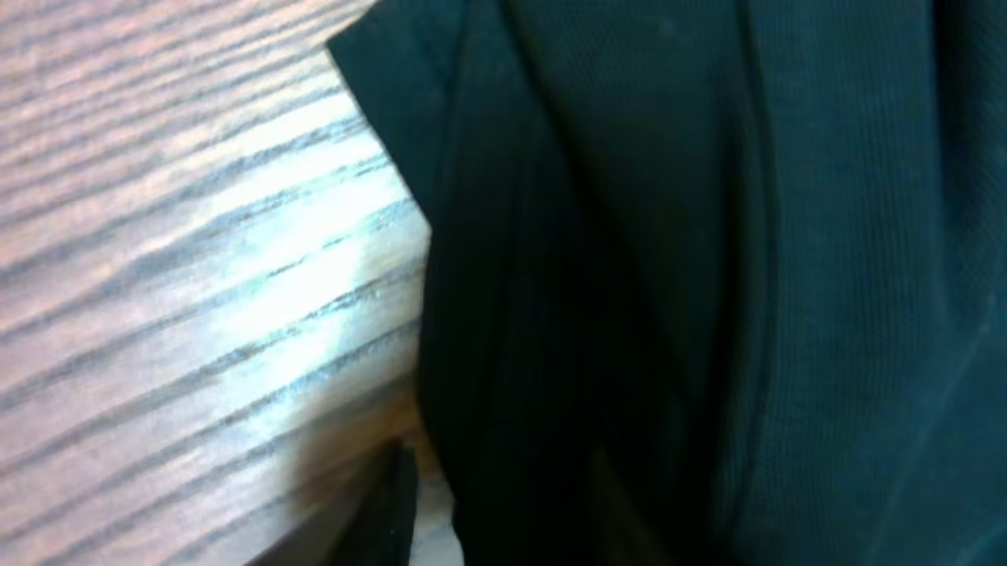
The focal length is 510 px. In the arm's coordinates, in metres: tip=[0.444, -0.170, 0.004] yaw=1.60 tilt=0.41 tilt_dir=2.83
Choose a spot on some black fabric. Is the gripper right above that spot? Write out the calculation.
Black fabric: pixel (704, 173)
Where the gripper would land: (497, 468)
Gap right in the picture ≈ 0.030 m
Gap up in the picture ≈ 0.052 m
Picture right, in the arm's axes = (cos(yaw), sin(yaw)) = (cos(1.60), sin(1.60)) = (-0.029, 1.000)
Picture up, in the arm's axes = (-sin(yaw), cos(yaw)) = (-1.000, -0.029)
Move = gap right · picture right + gap up · picture up = 0.030 · (-0.029, 1.000) + 0.052 · (-1.000, -0.029) = (-0.053, 0.028) m
New position = tip + move = (0.444, -0.170) + (-0.053, 0.028) = (0.391, -0.142) m
Distance to move = √((-0.053)² + 0.028²) = 0.060 m
Lined up (within 0.02 m)? 0.060 ≥ 0.02, so no
